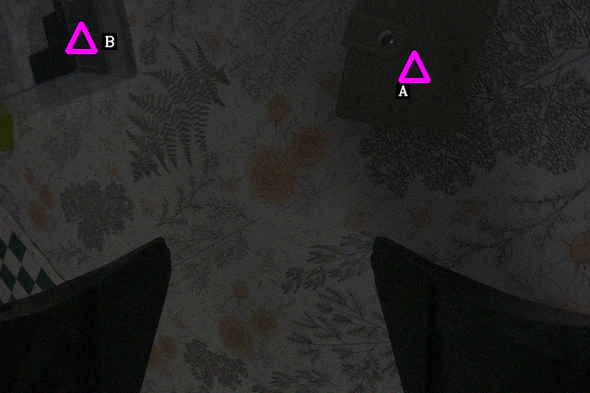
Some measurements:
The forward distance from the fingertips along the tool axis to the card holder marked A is 12.0 centimeters.
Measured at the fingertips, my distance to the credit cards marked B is 29.2 centimeters.
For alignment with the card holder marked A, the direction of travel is right.
